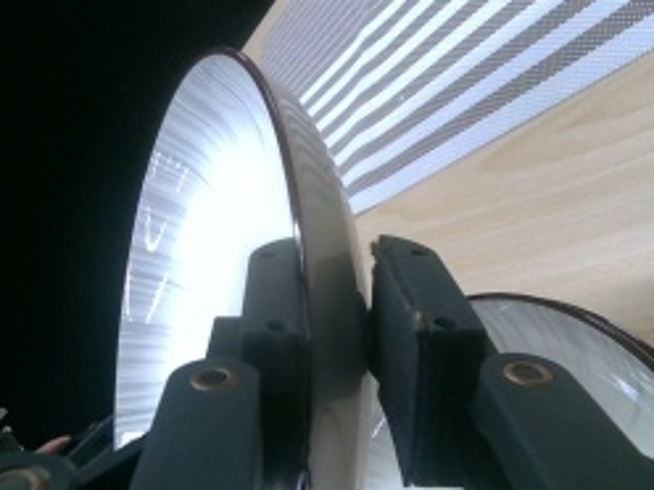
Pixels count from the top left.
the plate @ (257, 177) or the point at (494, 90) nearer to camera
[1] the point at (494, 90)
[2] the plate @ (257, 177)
2
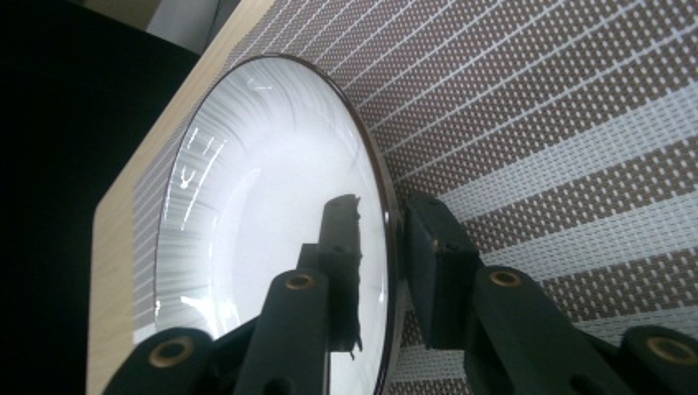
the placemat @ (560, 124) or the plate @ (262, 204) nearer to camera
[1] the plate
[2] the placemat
2
